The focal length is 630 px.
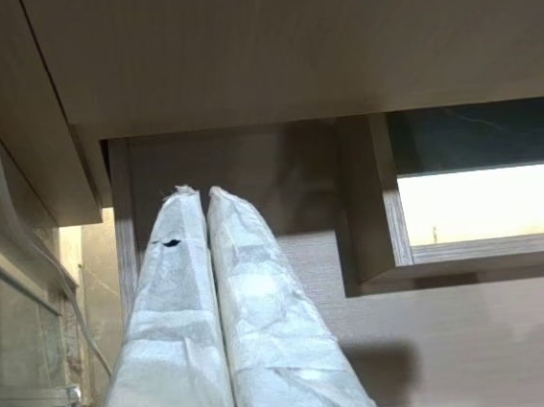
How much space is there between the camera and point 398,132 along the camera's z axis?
71.5 centimetres

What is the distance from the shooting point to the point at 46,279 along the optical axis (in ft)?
2.055

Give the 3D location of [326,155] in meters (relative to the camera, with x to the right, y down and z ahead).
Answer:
(0.050, -0.051, 0.686)

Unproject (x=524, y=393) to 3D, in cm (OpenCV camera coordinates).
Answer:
(24.8, 19.4, 68.2)

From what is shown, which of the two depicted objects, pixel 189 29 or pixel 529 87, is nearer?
pixel 189 29

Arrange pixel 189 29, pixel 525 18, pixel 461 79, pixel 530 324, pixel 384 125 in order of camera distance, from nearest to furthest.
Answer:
pixel 189 29 → pixel 525 18 → pixel 461 79 → pixel 384 125 → pixel 530 324

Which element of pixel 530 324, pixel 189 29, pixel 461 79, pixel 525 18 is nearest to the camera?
pixel 189 29

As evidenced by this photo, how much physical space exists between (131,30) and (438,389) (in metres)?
0.497

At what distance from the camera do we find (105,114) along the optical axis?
415 millimetres

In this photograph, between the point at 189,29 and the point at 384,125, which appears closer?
the point at 189,29

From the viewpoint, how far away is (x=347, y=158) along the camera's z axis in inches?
25.77

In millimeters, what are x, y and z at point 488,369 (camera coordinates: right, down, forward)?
(213, 170, 679)

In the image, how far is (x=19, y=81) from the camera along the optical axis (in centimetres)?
34.8

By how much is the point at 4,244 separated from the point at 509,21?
0.393 m

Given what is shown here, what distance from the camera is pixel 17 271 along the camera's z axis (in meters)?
0.524

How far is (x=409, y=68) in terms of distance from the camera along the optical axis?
44.0 cm

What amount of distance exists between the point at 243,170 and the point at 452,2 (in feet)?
1.085

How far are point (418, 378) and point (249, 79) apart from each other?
1.281 feet

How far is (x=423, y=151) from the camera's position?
0.716m

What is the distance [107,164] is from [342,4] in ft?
0.866

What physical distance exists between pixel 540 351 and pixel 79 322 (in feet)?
1.676

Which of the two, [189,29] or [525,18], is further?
[525,18]

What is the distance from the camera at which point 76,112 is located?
402 millimetres
